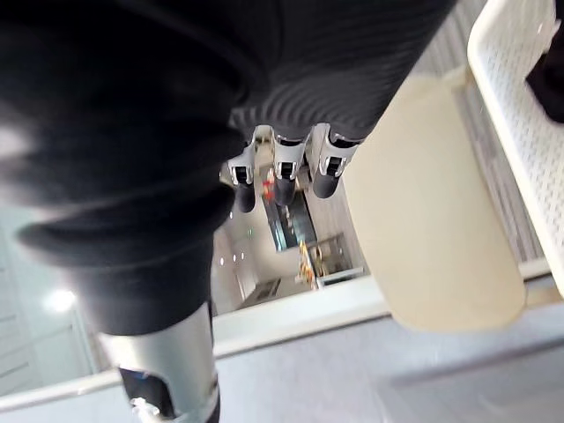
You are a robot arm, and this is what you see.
**Question:** Could you check which is nearer to the camera, point (x=407, y=247) or point (x=198, y=263)?
**Answer:** Point (x=198, y=263).

**Question:** 53 cm — is point (x=530, y=104) closer than that to the camera?
**Answer:** Yes.

**Question:** Can you tell me which is farther away, point (x=189, y=346) or point (x=13, y=90)?
**Answer:** Point (x=189, y=346).

